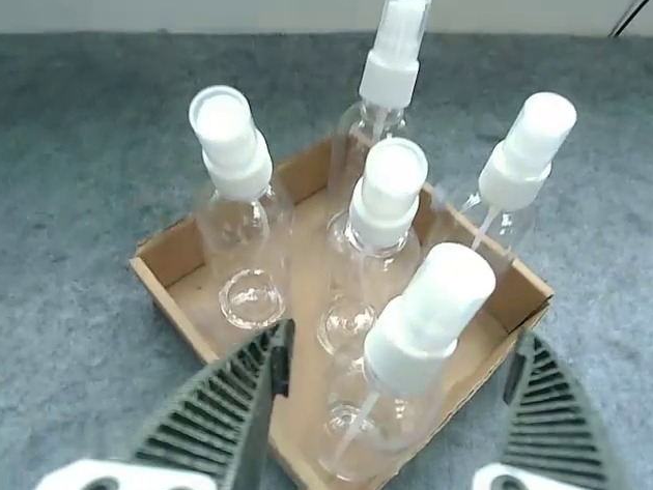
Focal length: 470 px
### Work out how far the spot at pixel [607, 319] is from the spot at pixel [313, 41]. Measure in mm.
304

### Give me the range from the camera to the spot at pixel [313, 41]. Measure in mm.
394

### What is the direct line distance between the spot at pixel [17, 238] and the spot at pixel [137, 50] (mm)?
179

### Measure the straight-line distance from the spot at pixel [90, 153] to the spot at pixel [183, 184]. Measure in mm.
67

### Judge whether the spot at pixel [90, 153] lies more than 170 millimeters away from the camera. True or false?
True.

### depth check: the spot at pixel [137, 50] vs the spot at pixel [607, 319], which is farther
spot at pixel [137, 50]

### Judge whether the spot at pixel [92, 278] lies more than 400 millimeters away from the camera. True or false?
False.

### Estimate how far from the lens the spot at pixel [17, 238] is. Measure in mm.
276

